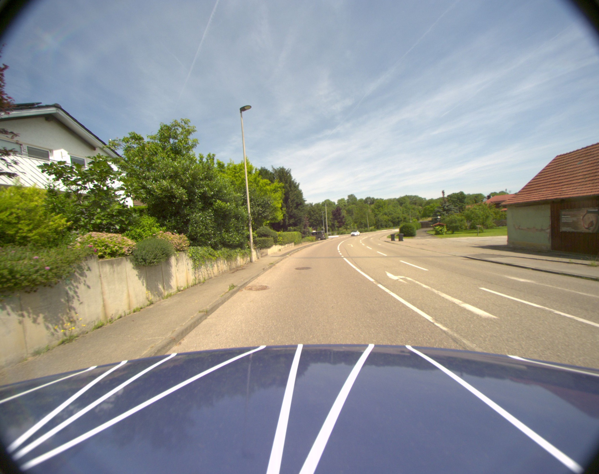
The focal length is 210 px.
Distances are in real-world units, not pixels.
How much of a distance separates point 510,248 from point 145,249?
26832 millimetres

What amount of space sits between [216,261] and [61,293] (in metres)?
4.83

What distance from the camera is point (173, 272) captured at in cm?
550

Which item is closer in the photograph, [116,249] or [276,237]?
[116,249]

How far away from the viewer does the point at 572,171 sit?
15.6 m

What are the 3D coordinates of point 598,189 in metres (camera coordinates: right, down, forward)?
(17.59, -2.91, 12.41)

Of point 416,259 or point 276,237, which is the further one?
point 276,237

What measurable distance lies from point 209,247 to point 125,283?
3366 mm

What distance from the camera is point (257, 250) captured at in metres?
13.4

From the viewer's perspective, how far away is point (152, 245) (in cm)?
487

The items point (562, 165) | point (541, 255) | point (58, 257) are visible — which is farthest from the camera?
point (562, 165)

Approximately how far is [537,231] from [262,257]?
69.5 ft

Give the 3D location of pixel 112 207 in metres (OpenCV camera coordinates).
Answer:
(-4.88, -0.84, 5.46)

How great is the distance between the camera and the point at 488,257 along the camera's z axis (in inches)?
487

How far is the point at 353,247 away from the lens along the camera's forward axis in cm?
2388

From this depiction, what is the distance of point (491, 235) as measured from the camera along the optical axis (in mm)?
32494

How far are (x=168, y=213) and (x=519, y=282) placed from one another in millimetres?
11526

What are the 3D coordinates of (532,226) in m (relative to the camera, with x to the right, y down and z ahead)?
(18.50, -1.04, 16.80)

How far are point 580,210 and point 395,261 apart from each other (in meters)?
12.1

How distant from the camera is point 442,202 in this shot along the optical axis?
56328 millimetres

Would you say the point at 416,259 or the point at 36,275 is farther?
the point at 416,259

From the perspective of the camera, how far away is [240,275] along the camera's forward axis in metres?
8.48

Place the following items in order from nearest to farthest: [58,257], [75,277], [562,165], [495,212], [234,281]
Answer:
[75,277]
[58,257]
[234,281]
[562,165]
[495,212]
